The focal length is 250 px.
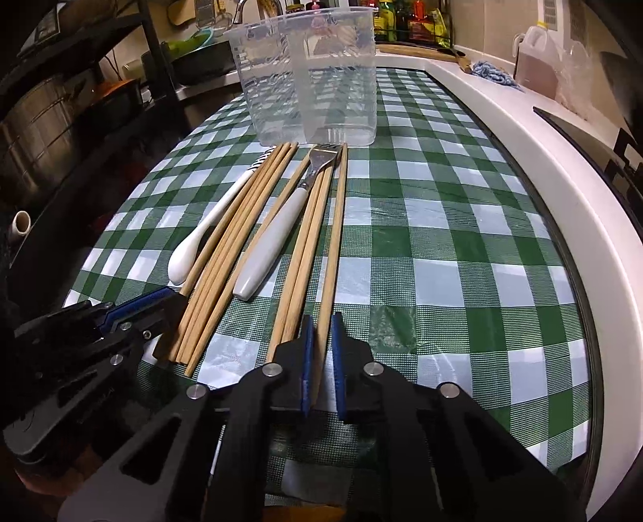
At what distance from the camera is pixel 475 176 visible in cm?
19.3

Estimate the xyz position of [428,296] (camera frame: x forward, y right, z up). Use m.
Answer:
(0.132, 0.061, -0.020)

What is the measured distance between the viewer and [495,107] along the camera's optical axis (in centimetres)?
19.9

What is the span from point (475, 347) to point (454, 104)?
0.43 meters

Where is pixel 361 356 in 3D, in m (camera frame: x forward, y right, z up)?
(0.090, 0.015, -0.036)

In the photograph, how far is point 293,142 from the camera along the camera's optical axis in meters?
0.26

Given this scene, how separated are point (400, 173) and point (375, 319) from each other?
0.14 meters

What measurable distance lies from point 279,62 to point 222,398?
268 mm

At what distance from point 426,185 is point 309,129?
5.50 inches

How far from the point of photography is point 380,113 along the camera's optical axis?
294mm

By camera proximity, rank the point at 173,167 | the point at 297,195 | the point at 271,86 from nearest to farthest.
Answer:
the point at 297,195 → the point at 271,86 → the point at 173,167

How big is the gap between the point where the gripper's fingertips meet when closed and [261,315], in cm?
3.7

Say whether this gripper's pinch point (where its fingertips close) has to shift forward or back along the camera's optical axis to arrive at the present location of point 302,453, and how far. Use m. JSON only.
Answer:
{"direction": "back", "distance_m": 0.039}

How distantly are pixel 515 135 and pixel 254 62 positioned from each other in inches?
11.08

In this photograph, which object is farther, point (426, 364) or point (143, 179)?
point (143, 179)

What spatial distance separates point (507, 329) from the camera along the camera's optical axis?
0.362 ft

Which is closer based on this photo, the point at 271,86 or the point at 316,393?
the point at 316,393

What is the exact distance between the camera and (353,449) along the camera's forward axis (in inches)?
3.52

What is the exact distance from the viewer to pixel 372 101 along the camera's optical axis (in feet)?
0.67

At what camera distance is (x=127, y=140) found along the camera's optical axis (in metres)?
0.51

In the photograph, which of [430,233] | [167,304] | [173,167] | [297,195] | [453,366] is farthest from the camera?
[173,167]

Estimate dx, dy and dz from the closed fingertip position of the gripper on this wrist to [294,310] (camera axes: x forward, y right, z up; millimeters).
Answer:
(3, -16, 10)

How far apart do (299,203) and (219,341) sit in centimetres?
11.2

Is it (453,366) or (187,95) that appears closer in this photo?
(453,366)

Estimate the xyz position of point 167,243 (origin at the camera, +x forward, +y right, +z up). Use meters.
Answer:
(0.187, -0.136, 0.017)

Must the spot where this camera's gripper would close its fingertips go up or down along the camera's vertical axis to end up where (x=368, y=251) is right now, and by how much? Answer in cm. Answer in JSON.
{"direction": "up", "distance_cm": 4.4}

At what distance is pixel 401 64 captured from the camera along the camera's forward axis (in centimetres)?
48.7
